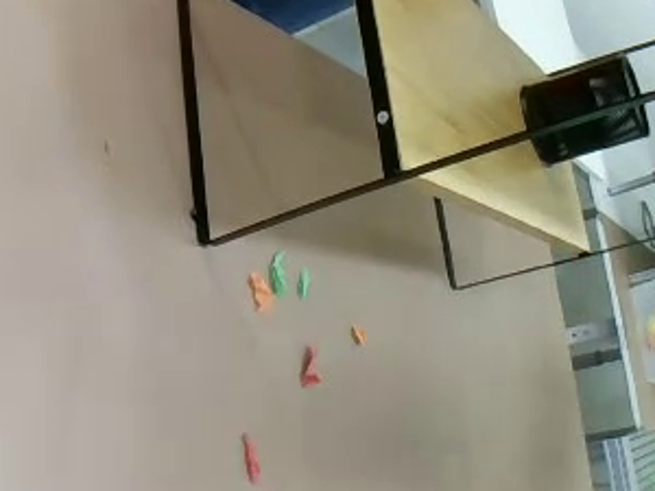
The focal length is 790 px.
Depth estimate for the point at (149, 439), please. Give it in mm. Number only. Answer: 445
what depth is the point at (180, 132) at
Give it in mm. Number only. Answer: 559
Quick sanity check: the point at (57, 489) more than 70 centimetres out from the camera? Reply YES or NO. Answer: NO
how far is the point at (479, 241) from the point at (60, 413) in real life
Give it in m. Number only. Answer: 0.691
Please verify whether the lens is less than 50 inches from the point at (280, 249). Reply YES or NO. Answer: YES
